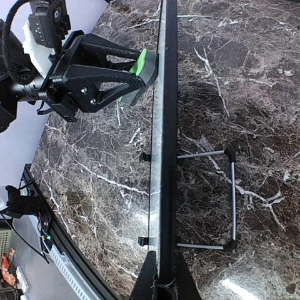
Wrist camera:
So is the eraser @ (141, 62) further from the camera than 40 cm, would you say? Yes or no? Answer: no
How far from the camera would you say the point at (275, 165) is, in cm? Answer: roughly 27.0 cm
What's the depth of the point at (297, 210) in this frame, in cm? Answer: roughly 23.8 cm
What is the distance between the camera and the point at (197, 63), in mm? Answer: roughly 380 mm
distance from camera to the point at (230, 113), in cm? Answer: roughly 32.5 cm
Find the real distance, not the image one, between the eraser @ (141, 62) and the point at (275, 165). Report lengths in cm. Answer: roughly 22.7 cm
